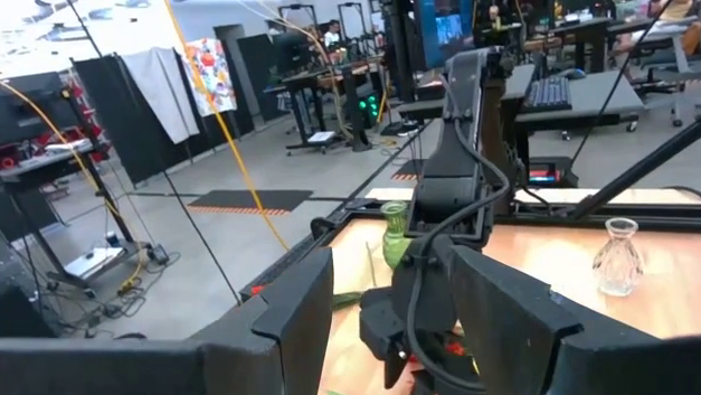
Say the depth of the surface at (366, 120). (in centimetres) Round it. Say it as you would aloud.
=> four hundred ninety-two centimetres
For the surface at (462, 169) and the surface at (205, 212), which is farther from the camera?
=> the surface at (205, 212)
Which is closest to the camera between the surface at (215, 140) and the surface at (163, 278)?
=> the surface at (163, 278)
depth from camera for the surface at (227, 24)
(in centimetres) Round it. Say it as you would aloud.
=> five hundred seventy-seven centimetres
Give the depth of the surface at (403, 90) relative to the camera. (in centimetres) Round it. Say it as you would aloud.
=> one hundred forty-two centimetres
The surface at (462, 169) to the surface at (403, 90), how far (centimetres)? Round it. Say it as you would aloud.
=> one hundred eleven centimetres
